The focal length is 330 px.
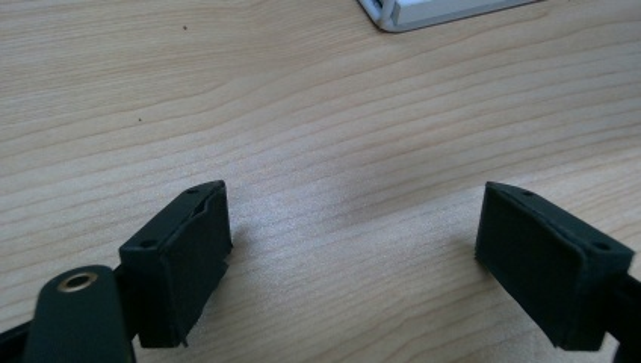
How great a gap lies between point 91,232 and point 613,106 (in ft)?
0.65

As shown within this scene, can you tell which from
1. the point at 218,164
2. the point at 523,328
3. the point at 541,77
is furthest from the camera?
the point at 541,77

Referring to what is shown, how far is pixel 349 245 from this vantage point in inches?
4.08

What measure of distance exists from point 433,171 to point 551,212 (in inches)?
1.85

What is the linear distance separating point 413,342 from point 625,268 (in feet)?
0.17

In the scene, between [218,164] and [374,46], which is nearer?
[218,164]

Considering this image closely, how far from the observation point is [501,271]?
82 millimetres

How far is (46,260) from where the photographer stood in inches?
3.96

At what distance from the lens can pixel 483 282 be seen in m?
0.10

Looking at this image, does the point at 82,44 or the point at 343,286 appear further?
the point at 82,44

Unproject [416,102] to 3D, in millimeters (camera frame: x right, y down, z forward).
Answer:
(39, -32, 132)

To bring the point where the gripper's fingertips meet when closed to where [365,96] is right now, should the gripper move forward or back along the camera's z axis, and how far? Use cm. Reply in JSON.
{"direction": "forward", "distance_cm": 2.0}

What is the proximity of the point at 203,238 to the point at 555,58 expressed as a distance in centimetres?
16.3

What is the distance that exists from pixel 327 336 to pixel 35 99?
0.15 meters

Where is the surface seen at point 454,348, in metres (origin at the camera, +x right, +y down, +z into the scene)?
(0.037, 0.046, 0.089)

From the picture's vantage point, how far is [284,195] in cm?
11.2

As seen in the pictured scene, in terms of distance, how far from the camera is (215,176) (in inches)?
4.54

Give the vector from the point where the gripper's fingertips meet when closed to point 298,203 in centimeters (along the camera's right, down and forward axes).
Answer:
(-1.7, 0.0, -0.3)

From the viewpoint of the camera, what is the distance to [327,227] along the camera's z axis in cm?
10.6

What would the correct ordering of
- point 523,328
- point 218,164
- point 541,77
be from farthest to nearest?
point 541,77
point 218,164
point 523,328

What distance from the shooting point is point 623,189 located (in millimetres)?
113

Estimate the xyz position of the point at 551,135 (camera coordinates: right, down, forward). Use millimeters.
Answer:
(88, -18, 124)

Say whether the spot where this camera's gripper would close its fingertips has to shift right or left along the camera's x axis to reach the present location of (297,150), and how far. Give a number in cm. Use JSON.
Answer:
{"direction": "left", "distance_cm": 1.8}

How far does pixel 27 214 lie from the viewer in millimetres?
108

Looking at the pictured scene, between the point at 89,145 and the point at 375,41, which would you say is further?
the point at 375,41

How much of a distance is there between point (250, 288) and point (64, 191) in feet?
0.24

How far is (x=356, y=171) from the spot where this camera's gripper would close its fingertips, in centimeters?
1.2
